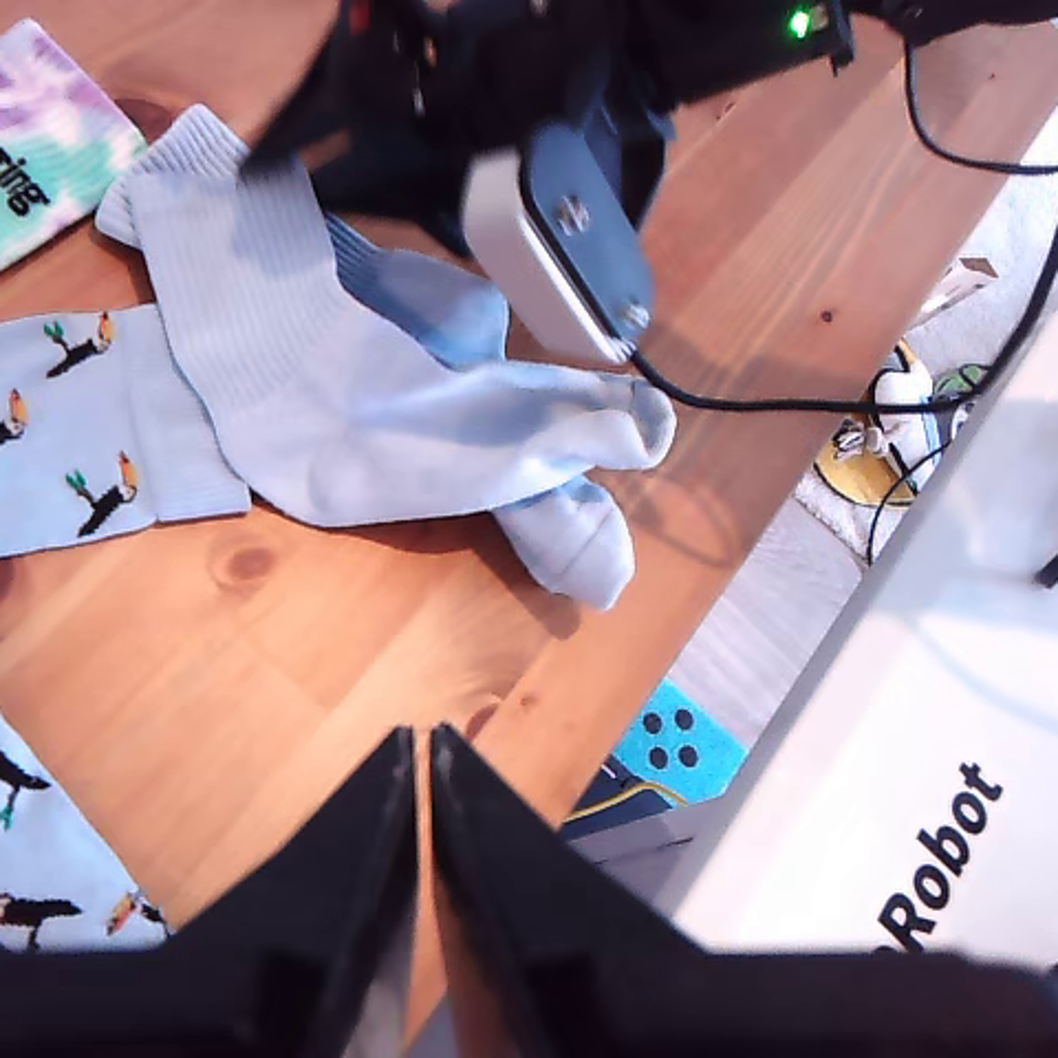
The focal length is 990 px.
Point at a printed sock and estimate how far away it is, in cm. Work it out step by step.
Location: (45, 430)
Edges: (8, 323), (51, 548)
Apparent size = √((51 − 8)² + (548 − 323)²) = 229 px
Real size ≈ 7.9 cm
Depth = focal length × real size ÷ apparent size = 990 × 7.9 ÷ 229 = 34.2 cm
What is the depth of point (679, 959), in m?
0.057
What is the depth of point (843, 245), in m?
0.475
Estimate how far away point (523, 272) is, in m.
0.260
